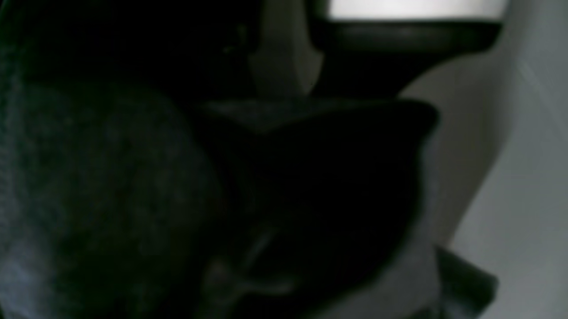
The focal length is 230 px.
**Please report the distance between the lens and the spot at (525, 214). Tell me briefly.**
It's roughly 12.6 centimeters from the lens.

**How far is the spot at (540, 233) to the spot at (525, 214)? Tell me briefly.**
Straight line: 1.7 centimeters.

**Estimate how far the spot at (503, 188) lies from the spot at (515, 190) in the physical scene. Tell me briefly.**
~0.7 centimeters

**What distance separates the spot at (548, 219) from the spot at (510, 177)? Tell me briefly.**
About 3.6 centimeters.

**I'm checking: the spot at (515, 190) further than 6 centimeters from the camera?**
Yes

